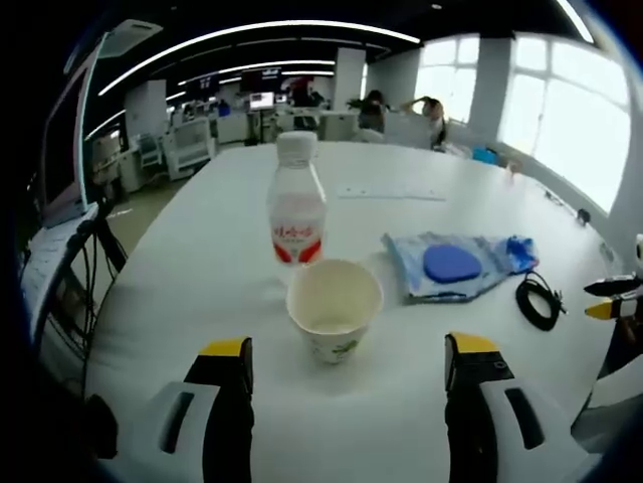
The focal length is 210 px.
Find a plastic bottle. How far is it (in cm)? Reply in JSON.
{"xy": [296, 206], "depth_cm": 16.6}
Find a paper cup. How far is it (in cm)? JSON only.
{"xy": [335, 307], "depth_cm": 20.6}
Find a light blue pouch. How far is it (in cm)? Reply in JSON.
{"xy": [422, 277], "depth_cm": 27.0}
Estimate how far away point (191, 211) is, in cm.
38.2
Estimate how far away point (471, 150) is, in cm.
167.1
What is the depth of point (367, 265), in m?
0.296
